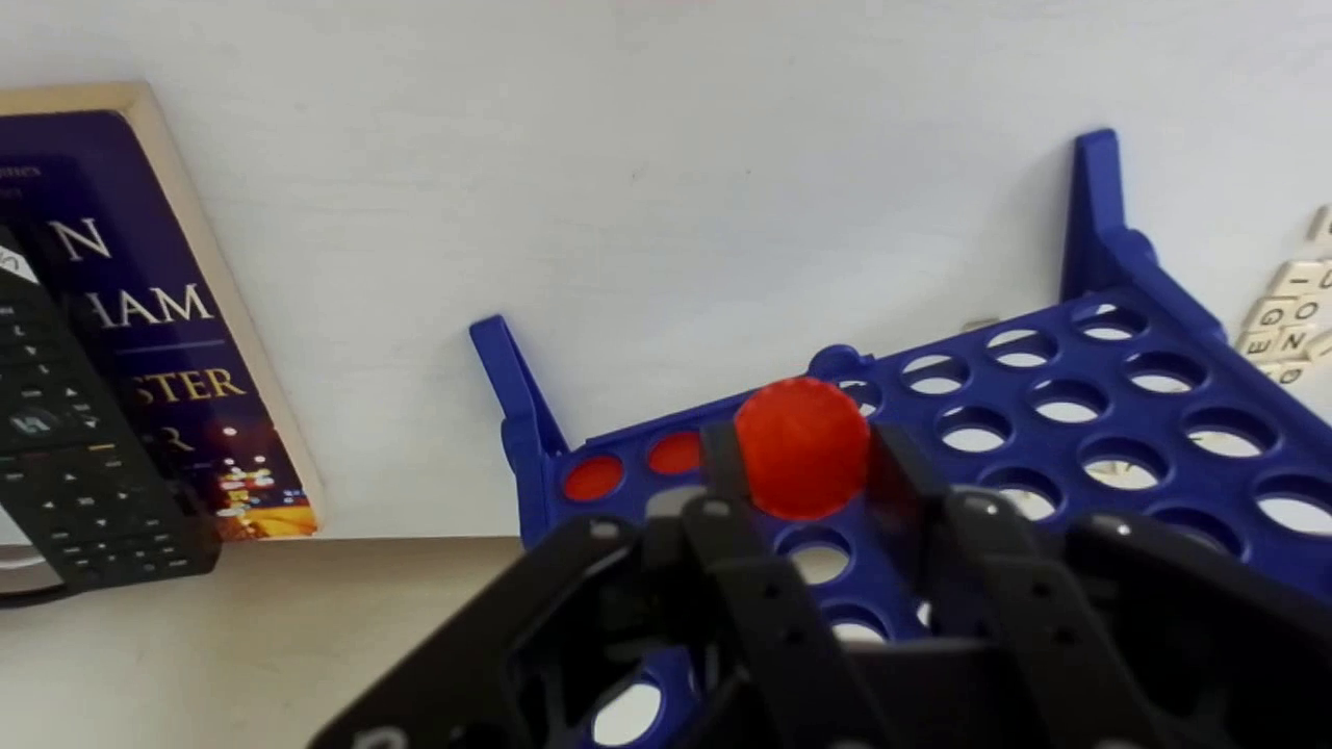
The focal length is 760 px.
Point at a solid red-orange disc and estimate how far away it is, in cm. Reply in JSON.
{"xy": [802, 430], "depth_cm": 16.6}
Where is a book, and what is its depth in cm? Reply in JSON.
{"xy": [99, 201], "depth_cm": 23.9}
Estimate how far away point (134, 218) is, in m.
0.24
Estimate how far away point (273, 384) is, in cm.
31.4
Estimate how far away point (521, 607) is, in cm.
10.1
